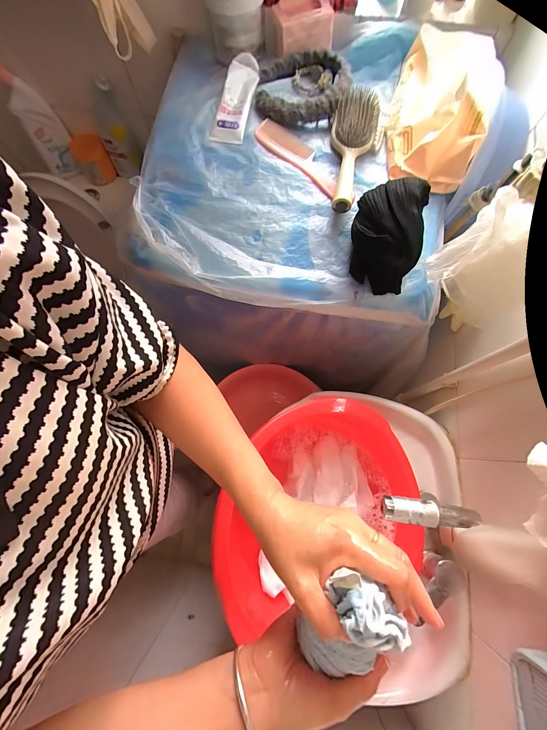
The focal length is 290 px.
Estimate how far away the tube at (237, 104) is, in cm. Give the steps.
Opposite edges: (248, 52), (224, 143)
Physical span across the view ≈ 16.2 cm
Span in the image = √((248 − 224)² + (143 − 52)²) = 94 px
Depth = focal length × physical span / span in the image = 290 × 16.2 / 94 = 50.0 cm
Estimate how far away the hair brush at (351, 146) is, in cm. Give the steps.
Opposite edges: (364, 86), (336, 212)
Physical span across the view ≈ 20.6 cm
Span in the image = √((364 − 336)² + (212 − 86)²) = 129 px
Depth = focal length × physical span / span in the image = 290 × 20.6 / 129 = 46.3 cm
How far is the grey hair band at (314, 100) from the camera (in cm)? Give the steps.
Opposite edges: (258, 83), (352, 83)
Physical span across the view ≈ 16.0 cm
Span in the image = 352 − 258 = 94 px
Depth = focal length × physical span / span in the image = 290 × 16.0 / 94 = 49.4 cm
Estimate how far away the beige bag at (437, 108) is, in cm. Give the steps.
Opposite edges: (488, 36), (432, 192)
Physical span across the view ≈ 26.5 cm
Span in the image = √((488 − 432)² + (192 − 36)²) = 166 px
Depth = focal length × physical span / span in the image = 290 × 26.5 / 166 = 46.3 cm
